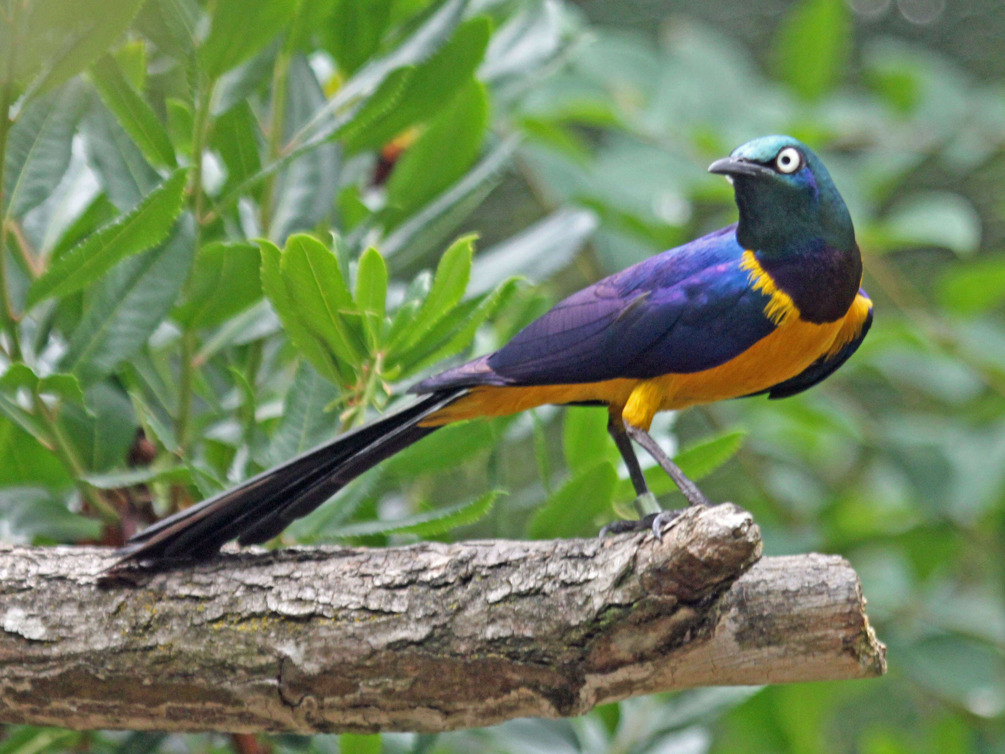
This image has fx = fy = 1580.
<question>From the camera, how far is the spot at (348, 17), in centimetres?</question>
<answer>Roughly 62.3 centimetres.</answer>
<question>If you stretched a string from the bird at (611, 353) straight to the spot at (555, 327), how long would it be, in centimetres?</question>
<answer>Close to 2.4 centimetres.</answer>
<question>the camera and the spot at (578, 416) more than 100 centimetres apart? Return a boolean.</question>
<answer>false</answer>
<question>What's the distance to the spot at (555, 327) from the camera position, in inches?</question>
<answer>Around 22.6 inches.</answer>
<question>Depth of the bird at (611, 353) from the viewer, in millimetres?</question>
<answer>The camera is 567 millimetres from the bird at (611, 353).</answer>
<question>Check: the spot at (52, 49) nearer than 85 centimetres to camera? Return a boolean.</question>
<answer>true</answer>
